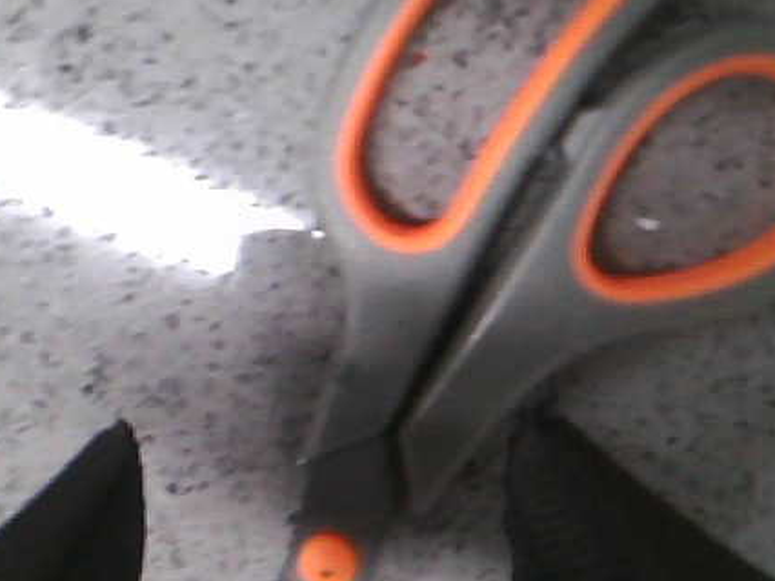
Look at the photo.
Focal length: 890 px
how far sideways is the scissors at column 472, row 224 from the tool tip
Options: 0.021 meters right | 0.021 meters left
0.021 meters right
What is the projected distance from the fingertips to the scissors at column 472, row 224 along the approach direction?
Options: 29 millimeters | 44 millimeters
29 millimeters
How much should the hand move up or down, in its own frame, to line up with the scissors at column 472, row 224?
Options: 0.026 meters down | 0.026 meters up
0.026 meters up
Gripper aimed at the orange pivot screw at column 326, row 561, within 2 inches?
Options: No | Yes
Yes
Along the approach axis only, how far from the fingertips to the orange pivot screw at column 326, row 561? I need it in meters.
0.020 meters.
